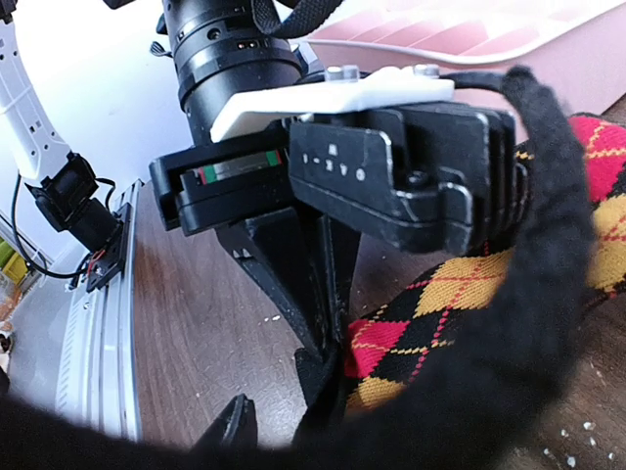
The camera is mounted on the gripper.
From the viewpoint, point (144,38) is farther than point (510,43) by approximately 278 millimeters.
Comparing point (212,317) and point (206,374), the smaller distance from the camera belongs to point (206,374).
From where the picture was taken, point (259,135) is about 113 millimeters away.
